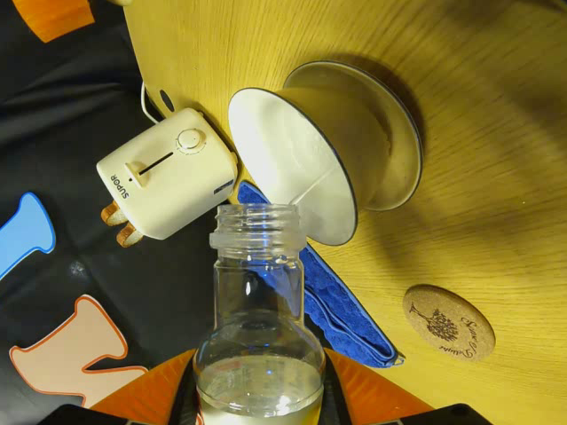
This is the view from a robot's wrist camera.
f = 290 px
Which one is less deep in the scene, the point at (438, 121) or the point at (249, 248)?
The point at (249, 248).
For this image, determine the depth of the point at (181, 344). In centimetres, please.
42.1 centimetres.
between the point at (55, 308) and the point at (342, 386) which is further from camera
The point at (55, 308).
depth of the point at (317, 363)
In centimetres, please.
10.1 centimetres.
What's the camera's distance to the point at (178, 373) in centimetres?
9.8 centimetres.
